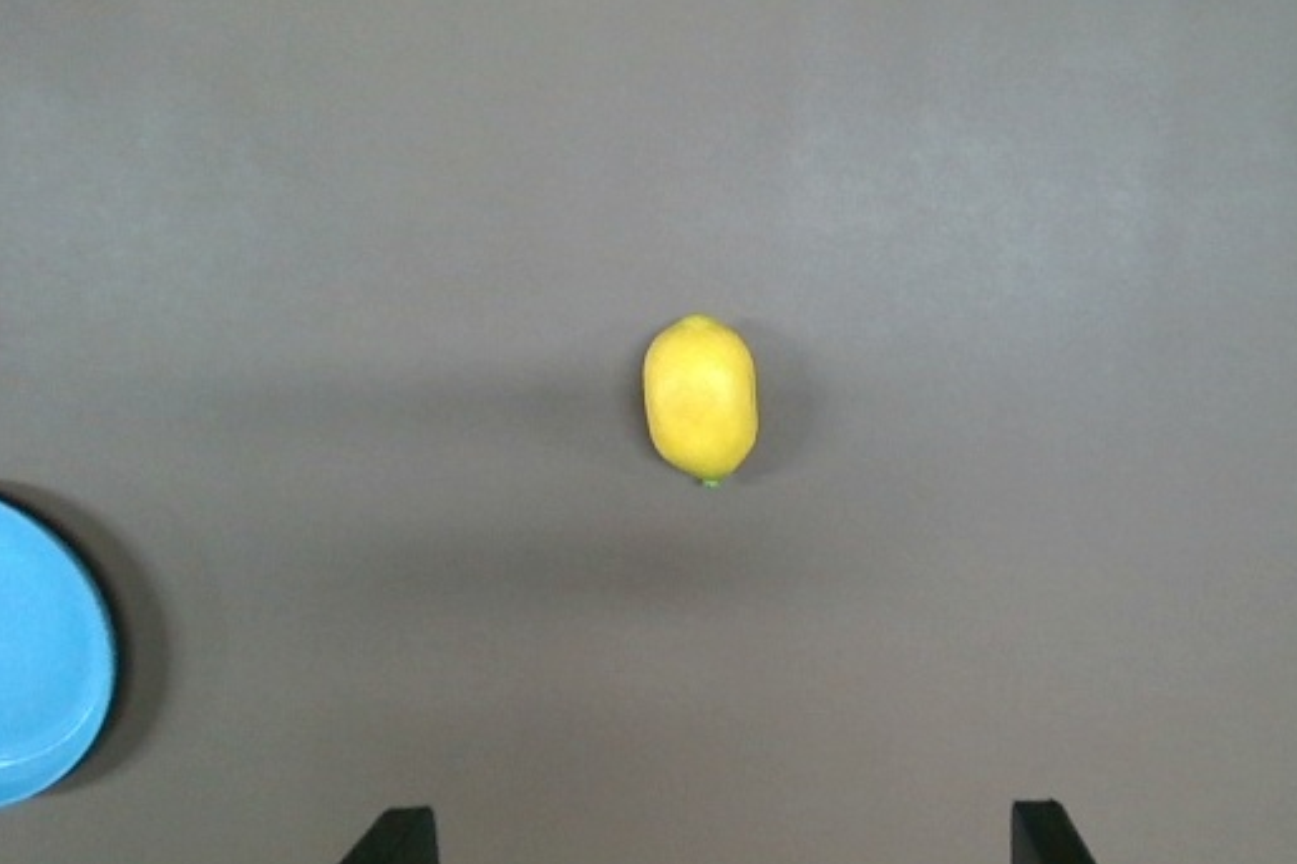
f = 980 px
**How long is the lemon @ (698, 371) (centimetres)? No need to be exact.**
9

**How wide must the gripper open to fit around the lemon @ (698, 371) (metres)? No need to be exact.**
0.06

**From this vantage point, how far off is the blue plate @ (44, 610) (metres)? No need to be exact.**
0.58

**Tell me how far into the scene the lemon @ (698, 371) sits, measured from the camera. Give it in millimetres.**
502

